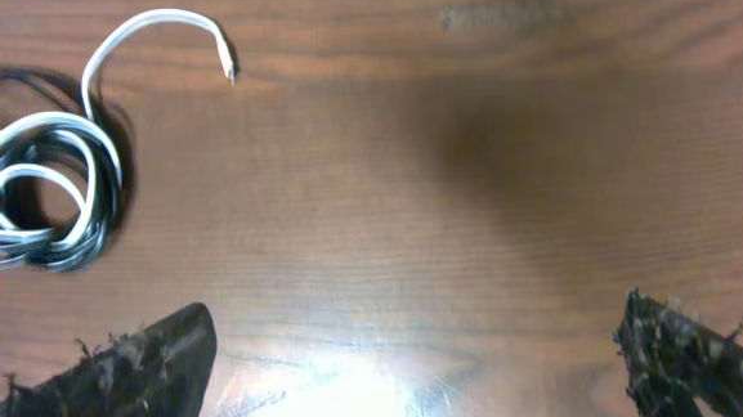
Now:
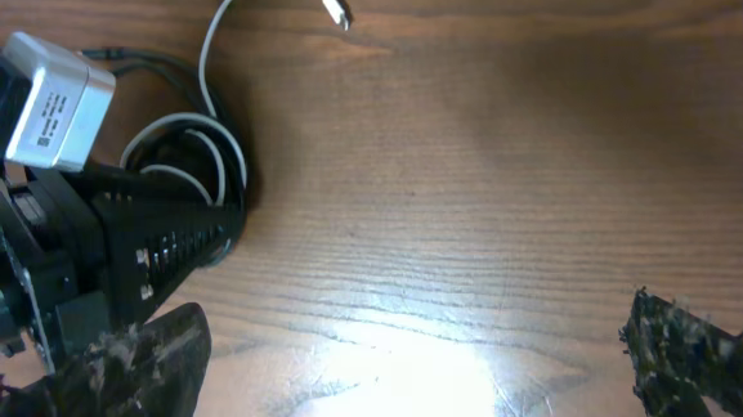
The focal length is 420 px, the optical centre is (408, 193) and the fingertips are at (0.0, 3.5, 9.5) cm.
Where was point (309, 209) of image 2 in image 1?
[214, 229]
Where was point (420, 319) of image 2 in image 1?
[323, 328]
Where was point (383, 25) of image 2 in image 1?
[285, 63]
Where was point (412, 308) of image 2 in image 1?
[316, 318]
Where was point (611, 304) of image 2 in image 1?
[493, 298]
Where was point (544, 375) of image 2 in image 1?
[440, 369]
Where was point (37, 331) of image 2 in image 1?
out of view
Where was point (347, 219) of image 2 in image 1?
[252, 237]
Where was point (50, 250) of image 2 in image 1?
out of view
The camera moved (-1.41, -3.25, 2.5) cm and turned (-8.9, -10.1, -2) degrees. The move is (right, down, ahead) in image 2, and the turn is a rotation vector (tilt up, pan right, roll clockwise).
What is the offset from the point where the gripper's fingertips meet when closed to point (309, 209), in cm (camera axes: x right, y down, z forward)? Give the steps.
In image 1: (214, 229)
Lens distortion: small
With the camera's turn undone = (214, 229) rotated by (8.9, 10.1, 2) degrees = (298, 158)
Shift in y = 158 − 209 = -51 px
Pixels from centre = 158 − 193 = -35 px
Depth = (focal length × move down − pixels from centre × move ahead) / shift = (420 × (-3.25) − (-35) × 2.5) / (-51) = (-1365 − (-87.5)) / (-51) = -1277.5 / (-51) = 25.0 cm
Right of the camera = (x − centre x) × depth / focal length = (309 − 408) × 25.0 / 420 = -5.9 cm
Down from the camera = (y − centre y) × depth / focal length = (209 − 193) × 25.0 / 420 = 1.0 cm
From the fingertips = (right, down, depth) − fingertips = (-5.9, 1.0, 25.0) − (0.0, 3.5, 9.5) = (-5.9, -2.5, 15.5) cm
Between the fingers? no
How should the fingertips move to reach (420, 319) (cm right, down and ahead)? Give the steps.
In image 1: (323, 328)
Lens distortion: small
With the camera's turn undone = (323, 328) rotated by (8.9, 10.1, 2) degrees = (397, 255)
Shift in y = 255 − 319 = -64 px
Pixels from centre = 255 − 193 = 62 px
Depth = (focal length × move down − pixels from centre × move ahead) / shift = (420 × (-3.25) − 62 × 2.5) / (-64) = (-1365 − 155) / (-64) = -1520 / (-64) = 23.8 cm
Right of the camera = (x − centre x) × depth / focal length = (420 − 408) × 23.8 / 420 = 0.7 cm
Down from the camera = (y − centre y) × depth / focal length = (319 − 193) × 23.8 / 420 = 7.1 cm
From the fingertips = (right, down, depth) − fingertips = (0.7, 7.1, 23.8) − (0.0, 3.5, 9.5) = (0.7, 3.6, 14.3) cm
Between the fingers? no
